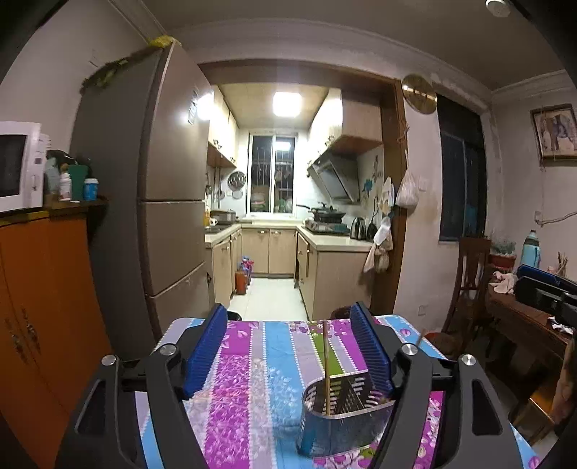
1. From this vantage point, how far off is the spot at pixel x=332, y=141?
178 cm
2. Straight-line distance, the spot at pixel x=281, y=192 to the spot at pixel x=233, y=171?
86 cm
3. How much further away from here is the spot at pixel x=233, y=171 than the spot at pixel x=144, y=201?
266 cm
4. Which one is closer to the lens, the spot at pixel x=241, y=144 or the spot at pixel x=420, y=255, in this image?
the spot at pixel x=420, y=255
